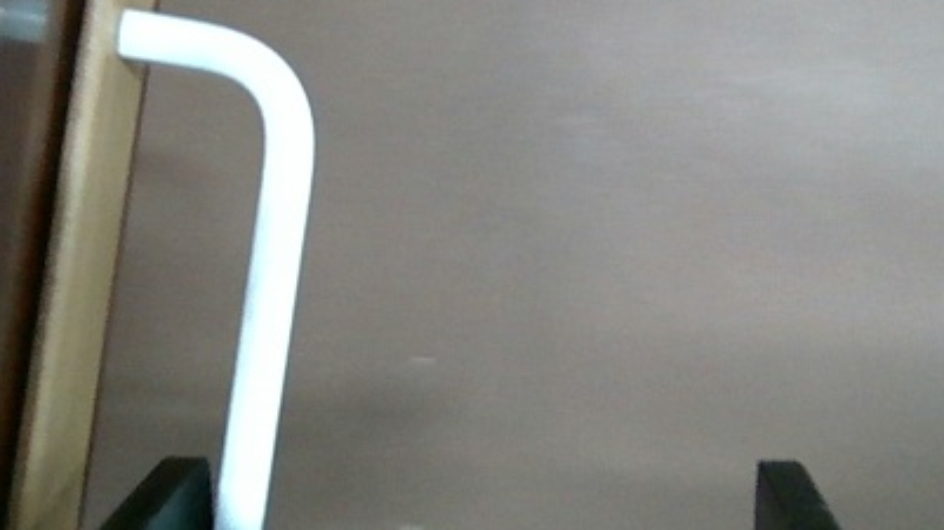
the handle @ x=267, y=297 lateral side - left
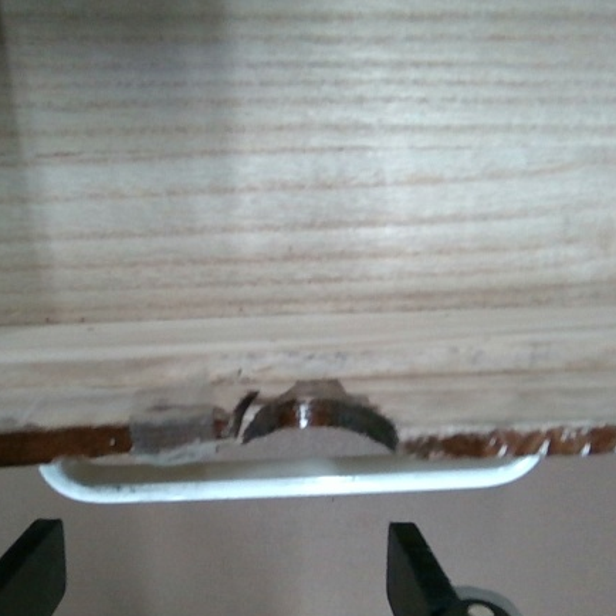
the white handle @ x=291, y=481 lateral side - right
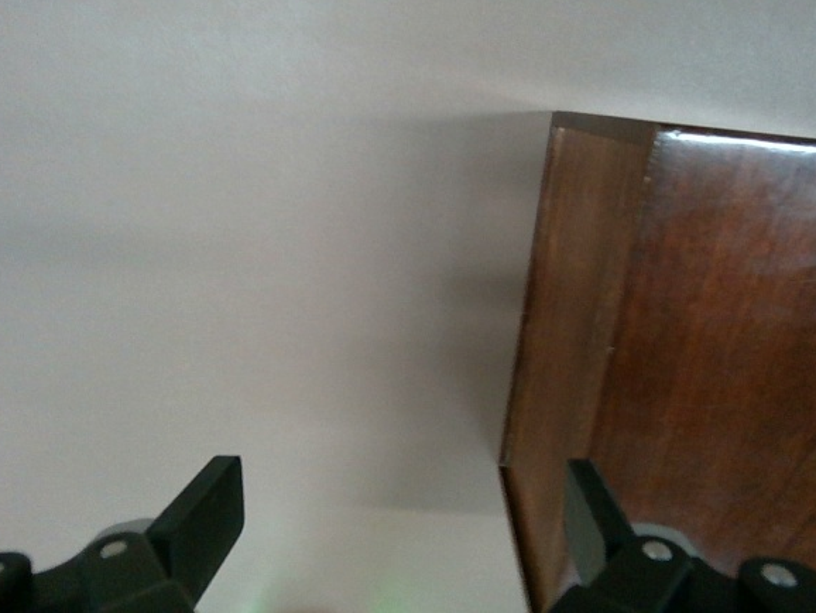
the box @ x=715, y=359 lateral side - right
